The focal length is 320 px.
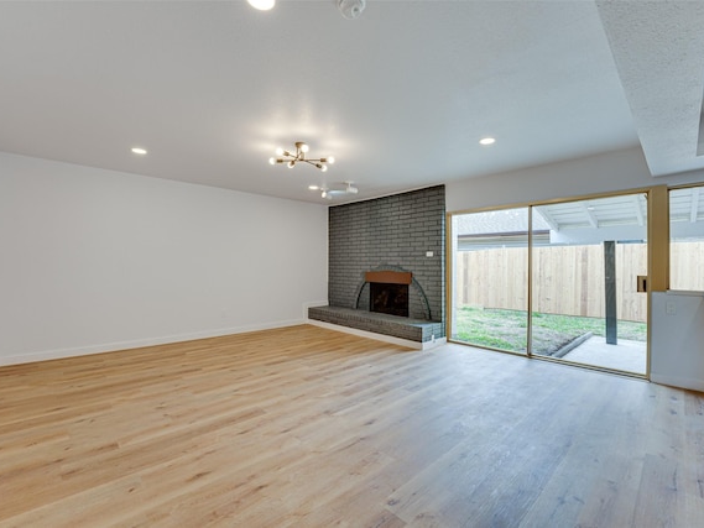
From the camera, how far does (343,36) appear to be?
178cm

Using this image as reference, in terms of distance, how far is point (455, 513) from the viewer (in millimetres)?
1585

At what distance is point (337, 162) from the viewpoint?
401cm

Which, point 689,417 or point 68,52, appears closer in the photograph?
point 68,52

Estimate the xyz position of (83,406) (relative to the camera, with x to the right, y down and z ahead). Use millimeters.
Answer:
(-2331, 1239, 2834)

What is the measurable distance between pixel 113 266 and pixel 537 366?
5.83 meters

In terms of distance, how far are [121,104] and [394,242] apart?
4.22 m

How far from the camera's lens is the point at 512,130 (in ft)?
9.70

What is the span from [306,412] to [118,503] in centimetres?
131

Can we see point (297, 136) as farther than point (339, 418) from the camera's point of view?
Yes

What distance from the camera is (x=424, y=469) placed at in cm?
193

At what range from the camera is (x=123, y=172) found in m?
4.65

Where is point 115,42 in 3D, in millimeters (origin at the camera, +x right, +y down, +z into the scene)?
(-1366, -1284, 1883)

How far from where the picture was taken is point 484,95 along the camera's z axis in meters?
2.36

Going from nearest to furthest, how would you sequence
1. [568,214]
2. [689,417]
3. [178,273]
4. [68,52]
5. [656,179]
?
1. [68,52]
2. [689,417]
3. [656,179]
4. [568,214]
5. [178,273]

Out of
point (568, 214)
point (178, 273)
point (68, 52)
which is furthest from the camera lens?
point (178, 273)

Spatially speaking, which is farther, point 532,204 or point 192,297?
point 192,297

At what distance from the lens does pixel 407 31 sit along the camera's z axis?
1.72 m

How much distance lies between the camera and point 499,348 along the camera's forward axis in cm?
454

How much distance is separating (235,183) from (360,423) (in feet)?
13.9

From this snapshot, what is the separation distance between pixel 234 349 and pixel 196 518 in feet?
10.7

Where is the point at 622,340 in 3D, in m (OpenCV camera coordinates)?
(3.23, 0.91, 3.70)

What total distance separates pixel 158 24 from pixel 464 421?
3.28 meters
